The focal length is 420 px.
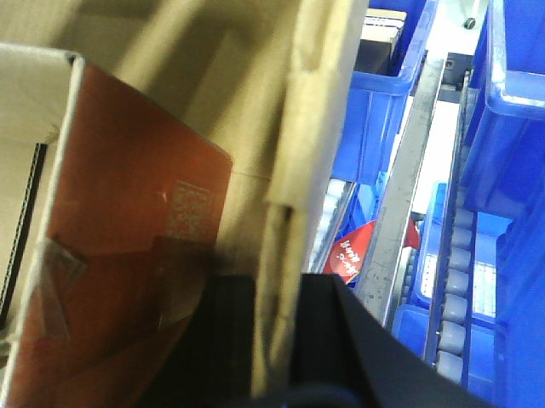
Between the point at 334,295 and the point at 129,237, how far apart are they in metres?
0.076

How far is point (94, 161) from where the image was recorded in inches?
4.83

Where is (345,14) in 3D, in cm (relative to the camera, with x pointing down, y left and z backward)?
(-3.9, -1.6, -9.2)

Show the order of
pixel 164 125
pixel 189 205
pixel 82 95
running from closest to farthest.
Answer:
pixel 82 95, pixel 164 125, pixel 189 205

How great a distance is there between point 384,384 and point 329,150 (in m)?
0.060

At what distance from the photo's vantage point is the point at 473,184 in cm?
51.5

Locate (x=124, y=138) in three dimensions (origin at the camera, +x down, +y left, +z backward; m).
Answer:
(-0.017, 0.047, -0.135)

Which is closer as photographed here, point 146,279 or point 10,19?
point 146,279

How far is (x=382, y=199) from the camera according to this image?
526 millimetres

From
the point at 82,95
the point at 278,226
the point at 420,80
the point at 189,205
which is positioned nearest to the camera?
the point at 278,226

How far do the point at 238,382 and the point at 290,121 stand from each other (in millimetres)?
50

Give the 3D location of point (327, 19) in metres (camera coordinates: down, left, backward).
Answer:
(-0.037, -0.012, -0.090)

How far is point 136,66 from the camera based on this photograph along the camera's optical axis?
0.286 meters

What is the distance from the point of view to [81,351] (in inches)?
5.05

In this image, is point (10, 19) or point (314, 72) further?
point (10, 19)

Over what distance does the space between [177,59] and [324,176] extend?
0.692ft

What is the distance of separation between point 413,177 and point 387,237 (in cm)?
9.8

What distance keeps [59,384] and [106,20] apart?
0.256 m

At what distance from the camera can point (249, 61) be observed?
0.906ft

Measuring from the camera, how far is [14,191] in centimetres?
26.0

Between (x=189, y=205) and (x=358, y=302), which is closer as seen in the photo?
(x=358, y=302)

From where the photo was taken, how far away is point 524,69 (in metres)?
0.617

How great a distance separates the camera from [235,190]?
0.820 feet
